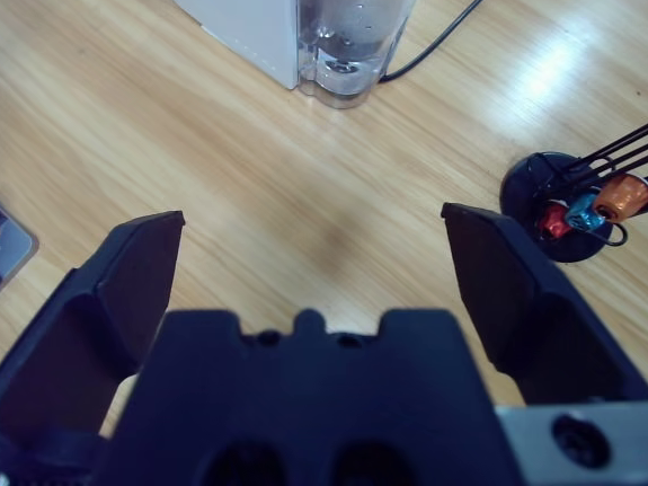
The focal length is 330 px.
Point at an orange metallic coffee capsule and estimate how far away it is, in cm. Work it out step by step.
Position in the image: (626, 193)
Endpoints: (611, 179), (634, 214)
Apparent span = √((634 − 611)² + (214 − 179)²) = 42 px
Physical span ≈ 2.9 cm
Distance from the camera = focal length × physical span ÷ apparent span = 330 × 2.9 ÷ 42 = 22.8 cm
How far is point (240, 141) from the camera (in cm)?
33.8
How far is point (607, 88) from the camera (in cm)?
36.3
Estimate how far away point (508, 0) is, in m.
0.383
